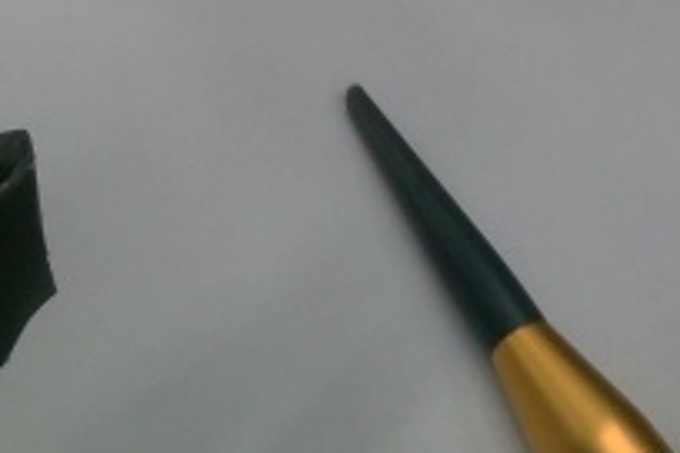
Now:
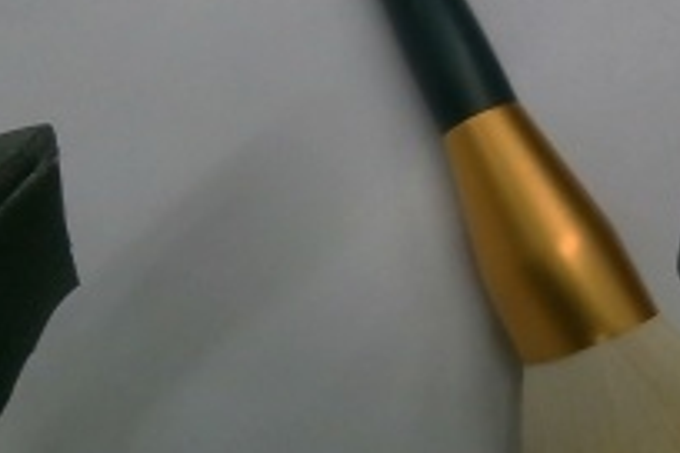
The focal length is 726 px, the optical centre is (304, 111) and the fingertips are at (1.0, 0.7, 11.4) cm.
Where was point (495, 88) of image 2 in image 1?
[527, 311]
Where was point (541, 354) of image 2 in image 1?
out of view
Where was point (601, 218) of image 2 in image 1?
[632, 411]
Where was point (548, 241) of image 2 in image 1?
[589, 431]
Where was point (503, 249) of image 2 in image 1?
[553, 444]
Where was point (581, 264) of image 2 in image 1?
[621, 449]
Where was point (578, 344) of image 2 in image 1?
out of view
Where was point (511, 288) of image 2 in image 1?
out of view
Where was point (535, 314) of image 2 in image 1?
out of view
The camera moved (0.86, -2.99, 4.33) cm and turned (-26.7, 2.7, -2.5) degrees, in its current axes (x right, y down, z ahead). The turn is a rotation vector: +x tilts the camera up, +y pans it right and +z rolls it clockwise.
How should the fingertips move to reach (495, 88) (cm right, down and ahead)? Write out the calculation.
Match in image 1: (527, 311)
Lens distortion: small
Without the rotation = (527, 311) rotated by (26.7, -2.7, 2.5) degrees = (484, -26)
Shift in y = -26 − 88 = -114 px
Pixels from centre = -26 − 111 = -137 px
Depth = (focal length × move down − pixels from centre × move ahead) / shift = (726 × (-2.99) − (-137) × 4.33) / (-114) = (-2170.74 − (-593.21)) / (-114) = -1577.53 / (-114) = 13.8 cm
Right of the camera = (x − centre x) × depth / focal length = (495 − 304) × 13.8 / 726 = 3.6 cm
Down from the camera = (y − centre y) × depth / focal length = (88 − 111) × 13.8 / 726 = -0.4 cm
From the fingertips = (right, down, depth) − fingertips = (3.6, -0.4, 13.8) − (1.0, 0.7, 11.4) = (2.6, -1.1, 2.4) cm
Between the fingers? no
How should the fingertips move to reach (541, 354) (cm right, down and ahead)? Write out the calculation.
Match in image 1: out of view, so can't triangulate
Depth ≈ 12.9 cm
Right of the camera = (x − centre x) × depth / focal length = (541 − 304) × 12.9 / 726 = 4.2 cm
Down from the camera = (y − centre y) × depth / focal length = (354 − 111) × 12.9 / 726 = 4.3 cm
From the fingertips = (right, down, depth) − fingertips = (4.2, 4.3, 12.9) − (1.0, 0.7, 11.4) = (3.2, 3.6, 1.5) cm
Between the fingers? no
